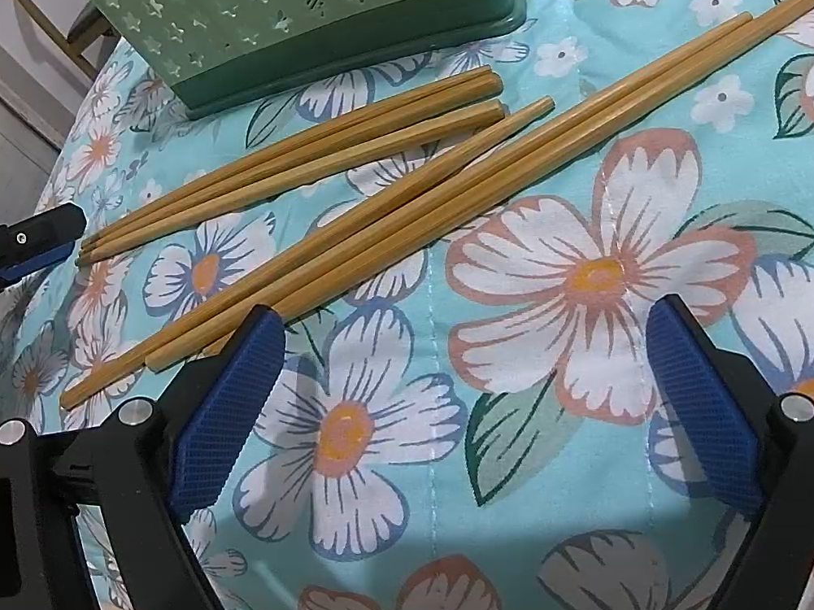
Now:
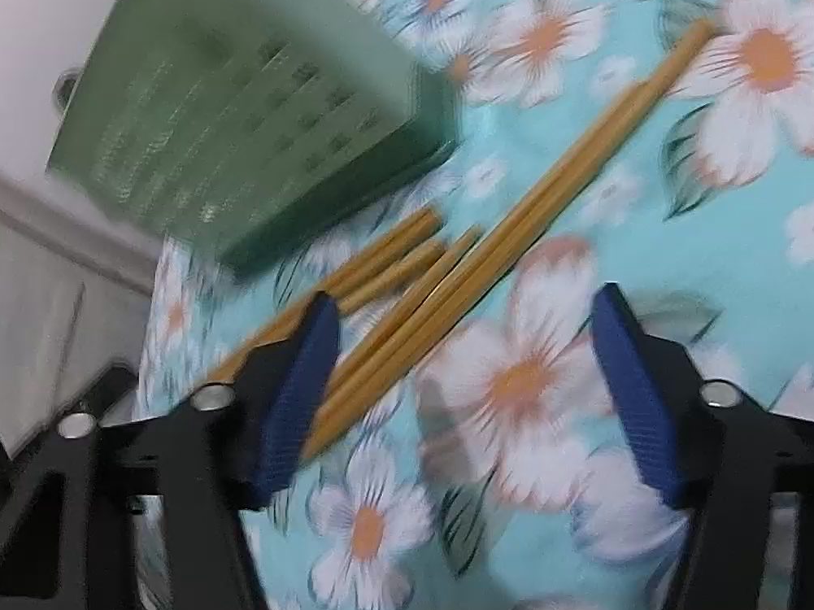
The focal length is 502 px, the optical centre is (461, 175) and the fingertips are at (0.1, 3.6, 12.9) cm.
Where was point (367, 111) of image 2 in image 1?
out of view
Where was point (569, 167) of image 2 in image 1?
[674, 66]
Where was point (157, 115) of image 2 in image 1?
out of view
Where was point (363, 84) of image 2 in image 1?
out of view
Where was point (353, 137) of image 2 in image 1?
out of view
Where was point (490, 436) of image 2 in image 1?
[556, 333]
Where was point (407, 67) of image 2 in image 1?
out of view
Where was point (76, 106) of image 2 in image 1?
out of view
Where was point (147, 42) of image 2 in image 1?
out of view
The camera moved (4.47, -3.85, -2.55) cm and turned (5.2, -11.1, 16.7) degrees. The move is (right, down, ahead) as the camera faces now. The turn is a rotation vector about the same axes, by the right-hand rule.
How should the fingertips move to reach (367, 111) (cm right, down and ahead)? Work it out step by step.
Match in image 1: out of view, so can't triangulate
Depth by eye ~ 19.2 cm
Right of the camera = (x - centre x) * depth / focal length = (367 - 461) * 19.2 / 502 = -3.6 cm
Down from the camera = (y - centre y) * depth / focal length = (111 - 175) * 19.2 / 502 = -2.4 cm
From the fingertips = (right, down, depth) - fingertips = (-3.6, -2.4, 19.2) - (0.1, 3.6, 12.9) = (-3.7, -6.0, 6.3) cm
Is that point where the fingertips would close? no
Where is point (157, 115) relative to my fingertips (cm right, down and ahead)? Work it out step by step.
Match in image 1: out of view, so can't triangulate
Depth by eye ~ 18.5 cm
Right of the camera ~ -13.0 cm
Down from the camera ~ -2.6 cm
From the fingertips = (right, down, depth) - fingertips = (-13.0, -2.6, 18.5) - (0.1, 3.6, 12.9) = (-13.1, -6.2, 5.6) cm
Is that point where the fingertips would close? no
